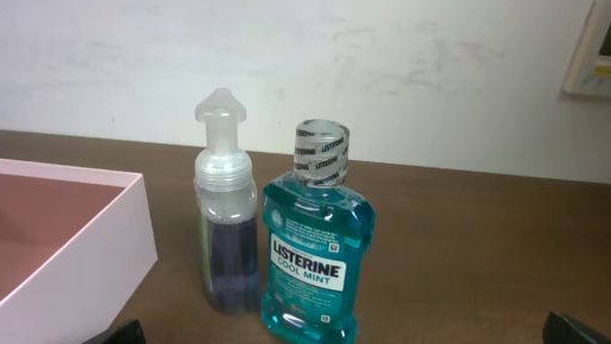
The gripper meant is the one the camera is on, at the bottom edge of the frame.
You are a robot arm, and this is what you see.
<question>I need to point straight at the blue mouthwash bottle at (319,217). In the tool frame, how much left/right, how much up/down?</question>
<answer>0.8cm to the left and 3.4cm down</answer>
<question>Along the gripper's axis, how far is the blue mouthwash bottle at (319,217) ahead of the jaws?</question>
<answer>Roughly 13.2cm</answer>
